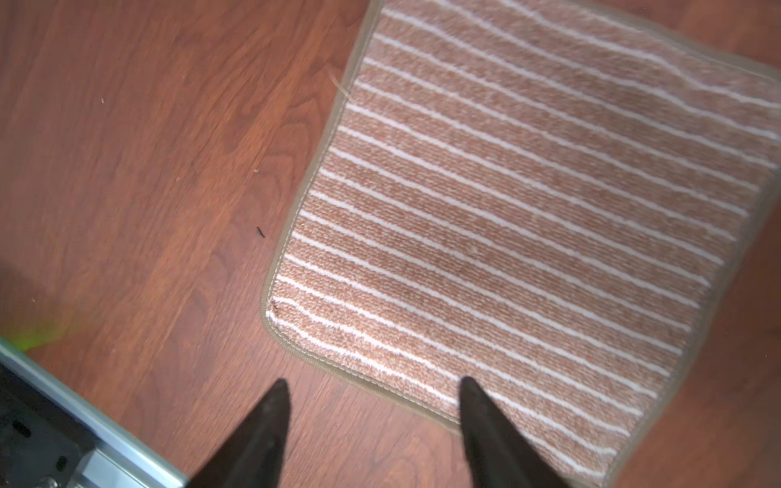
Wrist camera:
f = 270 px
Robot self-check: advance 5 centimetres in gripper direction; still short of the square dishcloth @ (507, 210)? yes
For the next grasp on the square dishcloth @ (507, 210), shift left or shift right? right
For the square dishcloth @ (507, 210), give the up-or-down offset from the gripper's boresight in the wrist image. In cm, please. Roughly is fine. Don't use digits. up: three centimetres
